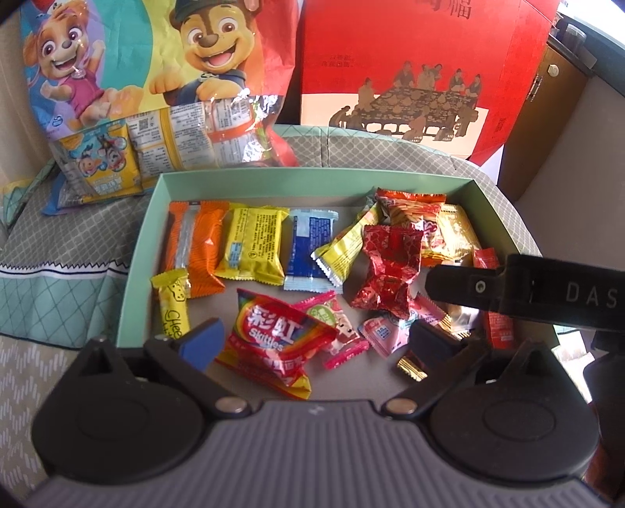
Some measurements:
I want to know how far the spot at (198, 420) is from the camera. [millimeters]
The depth is 52 millimeters.
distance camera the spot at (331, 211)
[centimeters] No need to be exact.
It's roughly 32 centimeters from the lens.
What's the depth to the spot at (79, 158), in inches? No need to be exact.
Looks like 10 inches.
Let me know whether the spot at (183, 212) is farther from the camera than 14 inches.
no
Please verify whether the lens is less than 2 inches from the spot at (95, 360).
no
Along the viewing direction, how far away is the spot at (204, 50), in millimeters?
Approximately 250 millimeters.
